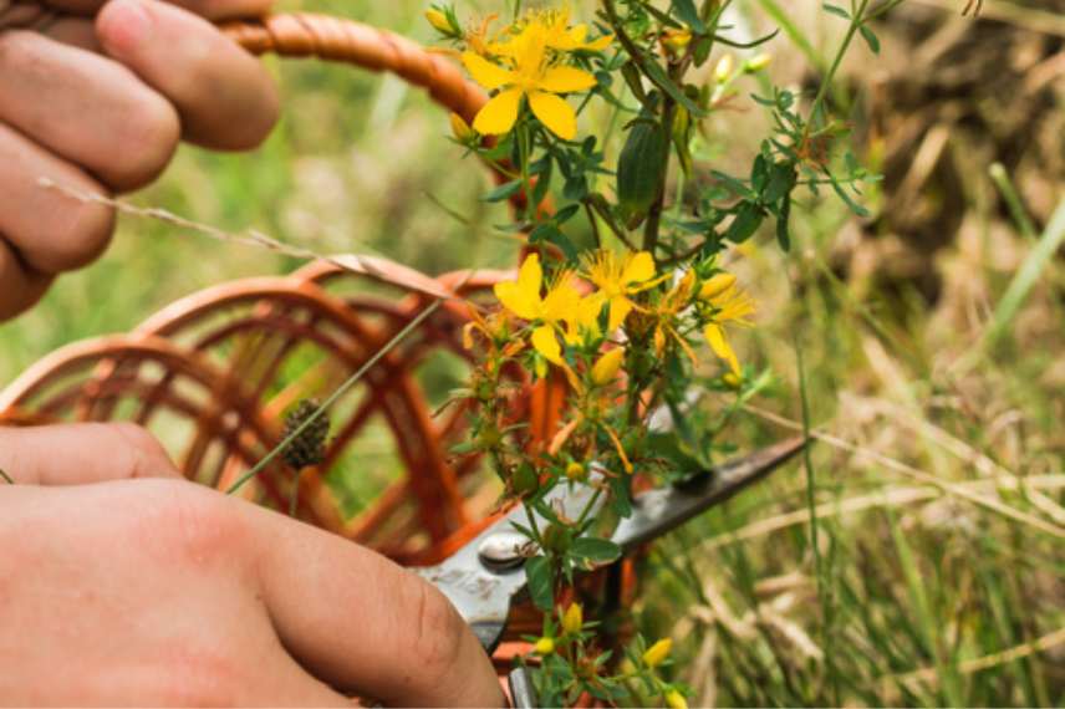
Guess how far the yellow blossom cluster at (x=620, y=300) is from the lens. 38.3 cm
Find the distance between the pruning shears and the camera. 45.7 cm
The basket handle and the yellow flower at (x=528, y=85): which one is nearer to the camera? the yellow flower
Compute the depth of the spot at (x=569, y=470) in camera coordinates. 37.8 cm
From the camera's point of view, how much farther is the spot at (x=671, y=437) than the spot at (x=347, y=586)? 9.3 cm
